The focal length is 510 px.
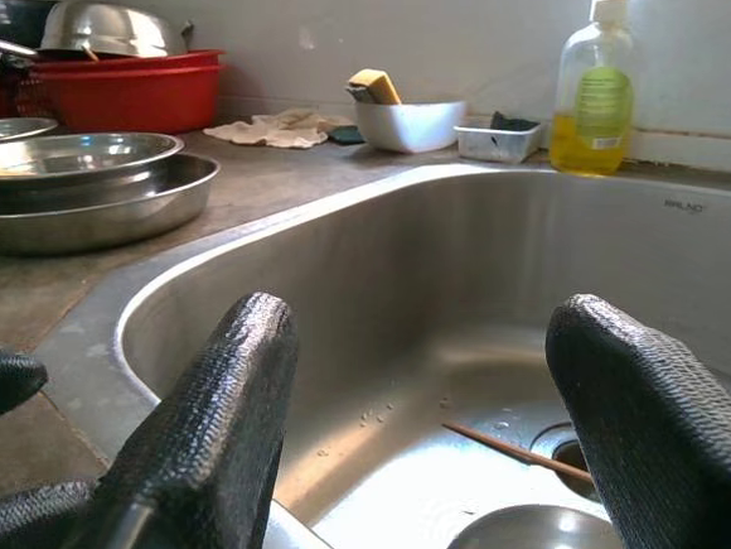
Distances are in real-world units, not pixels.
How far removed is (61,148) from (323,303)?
0.799ft

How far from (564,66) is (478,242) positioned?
0.18 metres

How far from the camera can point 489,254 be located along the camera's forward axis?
49.9cm

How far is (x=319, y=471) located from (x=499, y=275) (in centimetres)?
25.1

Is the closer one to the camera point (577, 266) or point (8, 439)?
point (8, 439)

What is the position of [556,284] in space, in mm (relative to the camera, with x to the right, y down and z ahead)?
(189, 10, 502)

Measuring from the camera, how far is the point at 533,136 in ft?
1.64

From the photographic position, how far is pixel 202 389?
66mm

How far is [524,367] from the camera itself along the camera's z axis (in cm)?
50.9

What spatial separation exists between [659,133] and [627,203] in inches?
3.22

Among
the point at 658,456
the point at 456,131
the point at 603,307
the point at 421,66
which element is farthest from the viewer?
the point at 421,66

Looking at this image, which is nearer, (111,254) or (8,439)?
(8,439)

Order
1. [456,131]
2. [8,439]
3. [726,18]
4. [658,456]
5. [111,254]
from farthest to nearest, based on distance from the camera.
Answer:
1. [456,131]
2. [726,18]
3. [111,254]
4. [8,439]
5. [658,456]

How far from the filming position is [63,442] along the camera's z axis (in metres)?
0.17

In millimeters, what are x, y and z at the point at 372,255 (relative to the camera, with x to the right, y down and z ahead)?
(6, -16, 432)

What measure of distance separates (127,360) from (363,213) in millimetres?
235

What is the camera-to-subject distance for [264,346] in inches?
3.10

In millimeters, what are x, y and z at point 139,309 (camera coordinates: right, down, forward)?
(-114, 18, 261)

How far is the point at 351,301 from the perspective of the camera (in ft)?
1.39

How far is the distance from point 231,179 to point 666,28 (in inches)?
16.19

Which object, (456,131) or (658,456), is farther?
(456,131)

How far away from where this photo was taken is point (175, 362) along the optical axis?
28.6 cm

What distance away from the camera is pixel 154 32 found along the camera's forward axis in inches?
28.02
